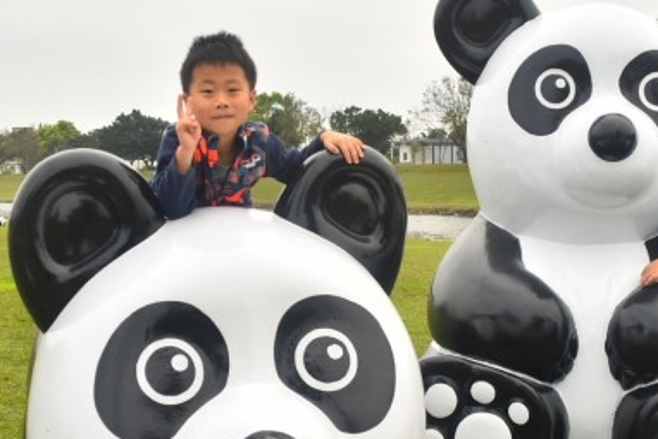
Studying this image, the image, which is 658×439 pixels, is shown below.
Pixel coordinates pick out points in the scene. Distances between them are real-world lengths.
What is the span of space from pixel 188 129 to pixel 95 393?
2.49ft

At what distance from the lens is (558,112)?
4.05m

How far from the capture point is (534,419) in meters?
3.94

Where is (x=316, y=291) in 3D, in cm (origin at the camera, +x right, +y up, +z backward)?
(-3, -19, -273)

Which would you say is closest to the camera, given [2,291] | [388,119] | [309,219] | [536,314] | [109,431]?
[109,431]

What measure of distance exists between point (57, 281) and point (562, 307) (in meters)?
1.99

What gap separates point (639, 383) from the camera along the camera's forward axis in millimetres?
3887

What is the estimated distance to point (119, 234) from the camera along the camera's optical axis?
2.91 meters

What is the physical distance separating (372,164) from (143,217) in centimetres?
69

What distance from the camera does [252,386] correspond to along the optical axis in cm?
262

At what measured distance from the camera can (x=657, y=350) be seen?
380 cm

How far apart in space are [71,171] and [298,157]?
702 mm

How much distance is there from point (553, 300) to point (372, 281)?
1.27 meters

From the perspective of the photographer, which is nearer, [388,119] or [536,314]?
[536,314]

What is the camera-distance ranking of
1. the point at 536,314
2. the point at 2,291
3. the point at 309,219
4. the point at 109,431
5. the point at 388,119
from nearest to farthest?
the point at 109,431 < the point at 309,219 < the point at 536,314 < the point at 2,291 < the point at 388,119

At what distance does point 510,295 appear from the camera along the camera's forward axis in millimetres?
3998

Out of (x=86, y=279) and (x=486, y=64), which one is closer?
(x=86, y=279)

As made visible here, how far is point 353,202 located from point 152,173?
62 cm

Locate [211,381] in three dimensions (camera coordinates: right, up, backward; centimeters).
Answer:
(-29, -41, -262)

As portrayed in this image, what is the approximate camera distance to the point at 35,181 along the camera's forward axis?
2817 mm

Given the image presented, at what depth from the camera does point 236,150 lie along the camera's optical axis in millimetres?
3204

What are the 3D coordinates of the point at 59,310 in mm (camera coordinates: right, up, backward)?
(-720, -247, -2863)

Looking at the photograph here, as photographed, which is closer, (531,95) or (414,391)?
(414,391)
